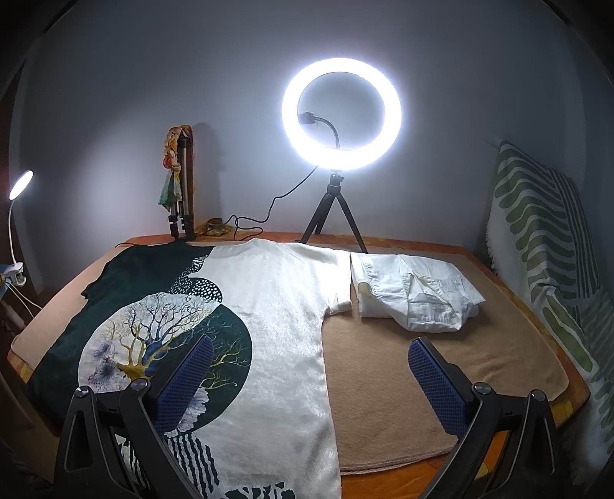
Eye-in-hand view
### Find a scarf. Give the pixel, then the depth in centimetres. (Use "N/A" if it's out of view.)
x=177, y=182, 53.7 centimetres

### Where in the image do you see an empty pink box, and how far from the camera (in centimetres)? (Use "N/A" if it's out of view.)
N/A

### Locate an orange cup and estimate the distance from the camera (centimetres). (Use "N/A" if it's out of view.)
N/A

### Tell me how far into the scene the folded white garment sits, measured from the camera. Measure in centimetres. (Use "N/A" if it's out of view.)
Around 33.3 centimetres

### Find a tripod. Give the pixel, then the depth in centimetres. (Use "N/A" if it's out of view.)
x=334, y=190, 53.6 centimetres

